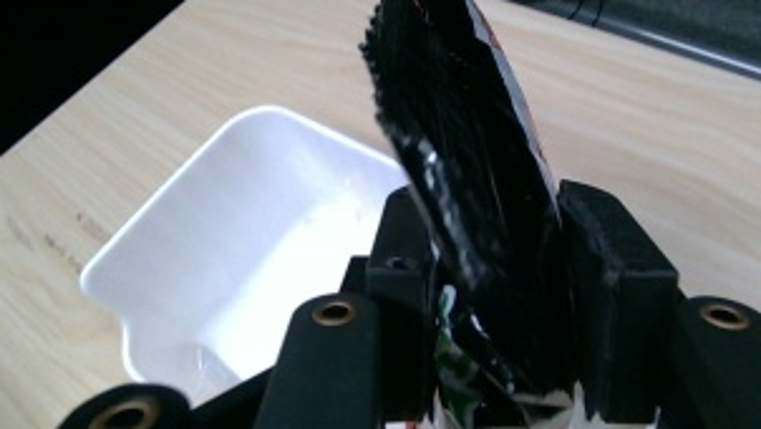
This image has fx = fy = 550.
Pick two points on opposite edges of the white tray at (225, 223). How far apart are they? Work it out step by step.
Physical span ≈ 15.3 cm
Edges: (127, 368), (347, 136)
Span in the image = √((347 - 127)² + (368 - 136)²) = 320 px
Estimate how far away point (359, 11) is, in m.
0.447
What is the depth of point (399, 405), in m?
0.077
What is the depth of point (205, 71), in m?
0.446
